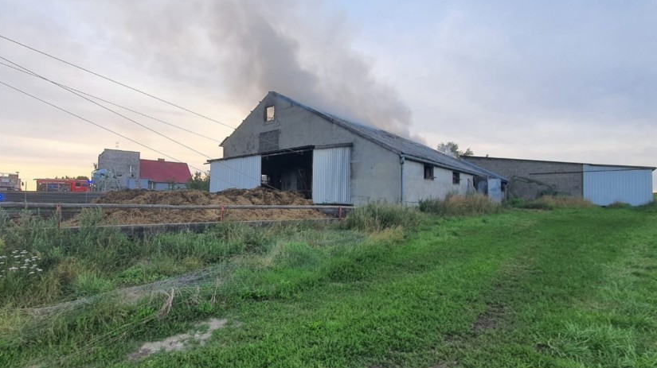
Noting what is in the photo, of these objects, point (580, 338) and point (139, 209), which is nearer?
point (580, 338)

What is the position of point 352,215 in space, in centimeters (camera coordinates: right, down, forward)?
(72, 96, 1046)

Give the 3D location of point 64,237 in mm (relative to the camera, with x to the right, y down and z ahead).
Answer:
(-4069, 825, 5361)

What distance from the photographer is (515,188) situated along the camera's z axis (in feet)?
97.6

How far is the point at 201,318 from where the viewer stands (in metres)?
3.71

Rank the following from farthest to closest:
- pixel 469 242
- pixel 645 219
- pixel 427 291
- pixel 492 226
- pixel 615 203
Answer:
pixel 615 203, pixel 645 219, pixel 492 226, pixel 469 242, pixel 427 291

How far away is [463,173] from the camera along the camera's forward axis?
70.2 feet

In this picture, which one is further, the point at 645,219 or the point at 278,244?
the point at 645,219

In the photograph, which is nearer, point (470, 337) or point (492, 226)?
point (470, 337)

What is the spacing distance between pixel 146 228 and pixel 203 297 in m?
3.40

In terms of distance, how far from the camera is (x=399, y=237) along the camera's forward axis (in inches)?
334

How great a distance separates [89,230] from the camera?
18.5 ft

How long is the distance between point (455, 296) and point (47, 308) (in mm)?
4515

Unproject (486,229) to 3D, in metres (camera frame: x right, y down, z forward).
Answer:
(5.05, 1.45, 11.10)

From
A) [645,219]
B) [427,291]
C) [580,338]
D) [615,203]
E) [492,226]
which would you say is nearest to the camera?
[580,338]

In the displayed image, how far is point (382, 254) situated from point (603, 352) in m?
4.02

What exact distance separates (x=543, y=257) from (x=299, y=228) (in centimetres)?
561

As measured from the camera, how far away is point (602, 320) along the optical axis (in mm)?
3468

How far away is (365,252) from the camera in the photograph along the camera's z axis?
6534 millimetres

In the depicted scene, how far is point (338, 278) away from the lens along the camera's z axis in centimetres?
527

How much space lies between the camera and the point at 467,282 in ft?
16.1

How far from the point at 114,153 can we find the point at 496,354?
50.3 meters

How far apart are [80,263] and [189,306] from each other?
2.04 m
